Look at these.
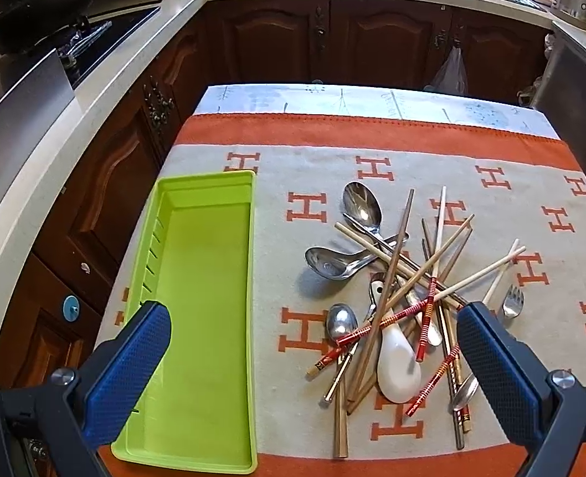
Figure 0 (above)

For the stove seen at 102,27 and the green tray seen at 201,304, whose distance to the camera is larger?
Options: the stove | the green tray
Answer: the stove
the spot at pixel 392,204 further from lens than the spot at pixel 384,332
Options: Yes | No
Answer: Yes
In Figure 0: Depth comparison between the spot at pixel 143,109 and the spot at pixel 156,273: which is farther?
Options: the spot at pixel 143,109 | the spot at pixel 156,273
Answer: the spot at pixel 143,109
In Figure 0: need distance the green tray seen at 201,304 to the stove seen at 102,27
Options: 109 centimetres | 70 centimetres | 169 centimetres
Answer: 70 centimetres
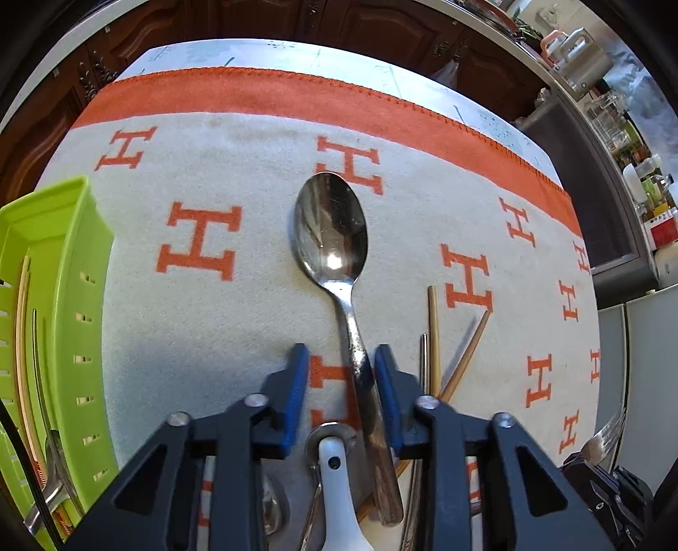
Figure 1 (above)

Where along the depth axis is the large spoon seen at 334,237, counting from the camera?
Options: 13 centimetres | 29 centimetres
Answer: 13 centimetres
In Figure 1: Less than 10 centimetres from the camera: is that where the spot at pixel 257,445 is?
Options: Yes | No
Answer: Yes
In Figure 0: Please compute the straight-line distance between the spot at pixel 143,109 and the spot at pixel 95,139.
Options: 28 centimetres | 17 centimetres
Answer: 17 centimetres
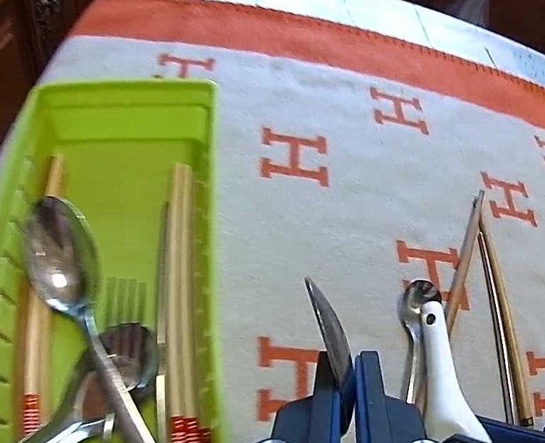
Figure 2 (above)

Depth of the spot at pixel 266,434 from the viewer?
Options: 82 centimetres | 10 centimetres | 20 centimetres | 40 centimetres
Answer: 20 centimetres
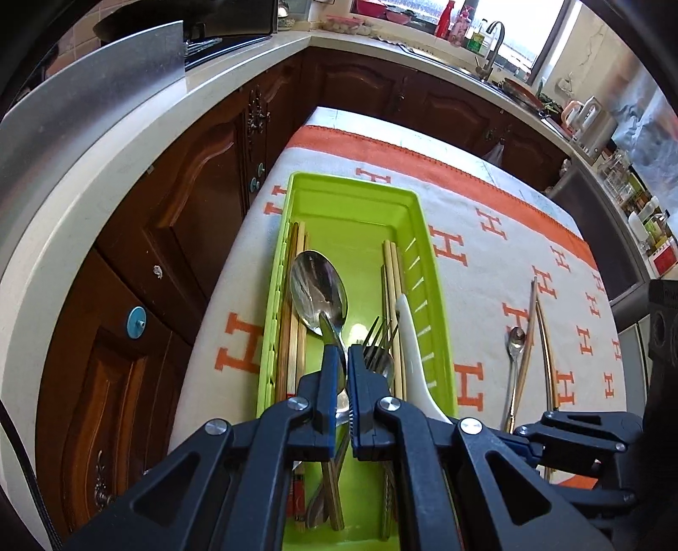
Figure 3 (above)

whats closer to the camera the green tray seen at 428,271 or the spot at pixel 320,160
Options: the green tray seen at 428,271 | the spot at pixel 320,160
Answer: the green tray seen at 428,271
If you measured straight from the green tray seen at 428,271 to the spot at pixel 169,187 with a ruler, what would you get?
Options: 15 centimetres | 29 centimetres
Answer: 29 centimetres
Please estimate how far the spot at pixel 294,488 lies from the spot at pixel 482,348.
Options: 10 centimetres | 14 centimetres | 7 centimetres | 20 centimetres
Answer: 20 centimetres
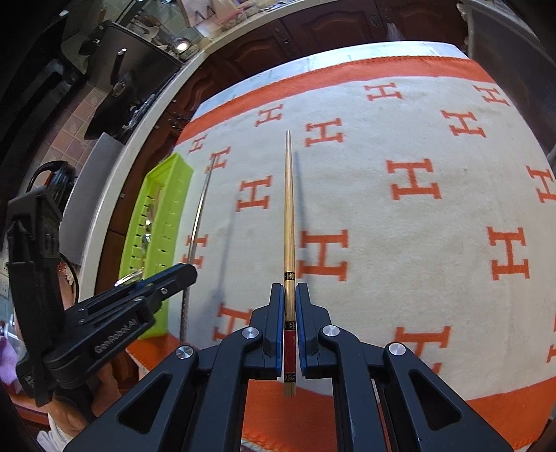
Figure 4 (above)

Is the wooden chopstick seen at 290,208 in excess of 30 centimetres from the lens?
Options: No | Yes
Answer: No
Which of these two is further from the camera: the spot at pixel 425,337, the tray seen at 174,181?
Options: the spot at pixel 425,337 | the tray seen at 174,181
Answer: the tray seen at 174,181
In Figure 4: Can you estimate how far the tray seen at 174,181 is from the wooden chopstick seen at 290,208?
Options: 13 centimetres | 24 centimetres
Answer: 24 centimetres
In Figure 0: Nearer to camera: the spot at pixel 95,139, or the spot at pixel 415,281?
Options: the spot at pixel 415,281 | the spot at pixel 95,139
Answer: the spot at pixel 415,281
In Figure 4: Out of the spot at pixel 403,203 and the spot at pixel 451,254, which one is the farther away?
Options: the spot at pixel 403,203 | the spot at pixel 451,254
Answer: the spot at pixel 403,203
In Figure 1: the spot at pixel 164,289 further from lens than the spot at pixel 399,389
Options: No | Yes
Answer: Yes
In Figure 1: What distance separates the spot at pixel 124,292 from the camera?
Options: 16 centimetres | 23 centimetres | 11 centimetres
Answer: 11 centimetres
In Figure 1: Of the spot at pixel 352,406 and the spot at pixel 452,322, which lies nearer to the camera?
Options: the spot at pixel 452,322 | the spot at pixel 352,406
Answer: the spot at pixel 352,406
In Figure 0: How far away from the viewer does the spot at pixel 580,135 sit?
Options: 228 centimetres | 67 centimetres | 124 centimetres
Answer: 67 centimetres
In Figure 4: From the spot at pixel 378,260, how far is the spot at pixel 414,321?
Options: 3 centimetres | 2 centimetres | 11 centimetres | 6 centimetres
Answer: 6 centimetres
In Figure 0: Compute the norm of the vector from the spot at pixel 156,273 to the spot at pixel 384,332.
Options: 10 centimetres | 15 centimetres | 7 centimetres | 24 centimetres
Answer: 24 centimetres
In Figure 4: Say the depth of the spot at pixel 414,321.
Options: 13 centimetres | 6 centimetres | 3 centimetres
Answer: 13 centimetres
